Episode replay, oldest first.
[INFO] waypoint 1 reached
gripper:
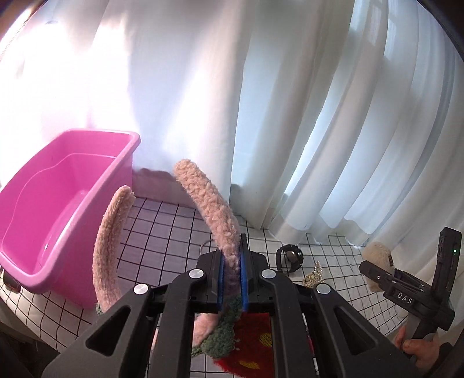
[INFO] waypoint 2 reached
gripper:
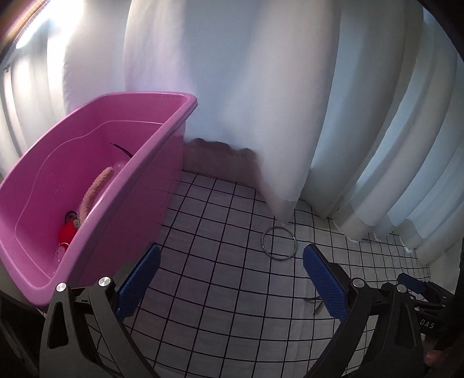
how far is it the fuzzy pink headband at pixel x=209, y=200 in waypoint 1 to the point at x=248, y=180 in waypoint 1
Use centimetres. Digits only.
31.3
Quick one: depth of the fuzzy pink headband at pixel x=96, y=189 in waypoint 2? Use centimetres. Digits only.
27.4
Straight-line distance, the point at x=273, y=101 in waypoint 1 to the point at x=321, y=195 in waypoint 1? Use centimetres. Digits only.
21.2
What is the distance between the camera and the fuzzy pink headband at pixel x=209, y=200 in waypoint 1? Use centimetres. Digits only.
11.1
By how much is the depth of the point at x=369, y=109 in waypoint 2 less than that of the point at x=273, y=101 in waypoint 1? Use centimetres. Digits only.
11.1
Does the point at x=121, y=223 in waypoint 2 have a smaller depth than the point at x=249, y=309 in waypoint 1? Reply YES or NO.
NO
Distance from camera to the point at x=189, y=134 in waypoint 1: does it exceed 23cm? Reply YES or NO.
YES
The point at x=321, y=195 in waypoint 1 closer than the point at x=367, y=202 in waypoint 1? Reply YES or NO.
YES
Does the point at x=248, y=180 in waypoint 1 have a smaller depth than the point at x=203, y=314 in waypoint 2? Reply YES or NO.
NO
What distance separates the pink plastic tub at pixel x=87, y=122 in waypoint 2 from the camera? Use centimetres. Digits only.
25.7
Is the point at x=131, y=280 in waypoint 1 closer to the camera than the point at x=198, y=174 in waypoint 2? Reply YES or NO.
YES
